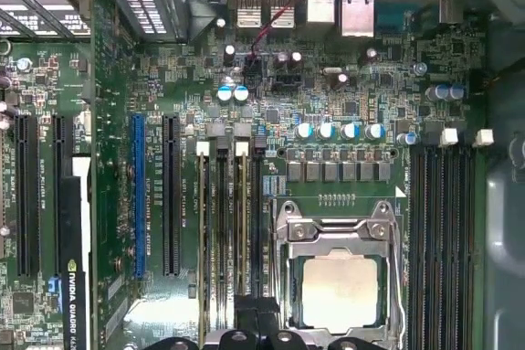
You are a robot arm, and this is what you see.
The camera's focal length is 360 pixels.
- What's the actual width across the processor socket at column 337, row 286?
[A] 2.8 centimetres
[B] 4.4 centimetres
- B
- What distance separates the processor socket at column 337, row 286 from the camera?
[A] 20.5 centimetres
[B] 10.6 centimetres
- A
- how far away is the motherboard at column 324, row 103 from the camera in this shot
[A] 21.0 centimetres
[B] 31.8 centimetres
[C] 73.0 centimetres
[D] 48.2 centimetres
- A
